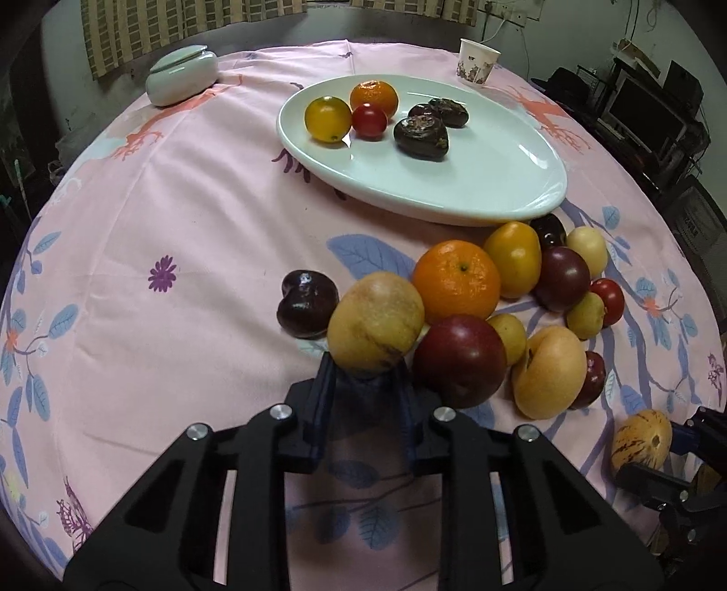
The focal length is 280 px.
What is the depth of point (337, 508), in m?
0.091
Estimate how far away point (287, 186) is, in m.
0.189
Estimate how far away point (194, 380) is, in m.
0.115
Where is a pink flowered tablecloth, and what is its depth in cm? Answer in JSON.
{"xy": [159, 227], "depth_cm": 16.4}
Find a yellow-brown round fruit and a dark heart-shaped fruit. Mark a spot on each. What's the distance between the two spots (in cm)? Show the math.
Yellow-brown round fruit: pixel (375, 324), depth ~ 9.3 cm
Dark heart-shaped fruit: pixel (307, 303), depth ~ 12.0 cm
Difference in the image plane ~ 2.9 cm
Depth difference = 12.0 - 9.3 = 2.7 cm
Distance = sqrt(difference in the image plane**2 + depth difference**2) = sqrt(2.9**2 + 2.7**2) = 4.0 cm
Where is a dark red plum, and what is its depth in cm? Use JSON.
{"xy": [459, 359], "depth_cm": 9.2}
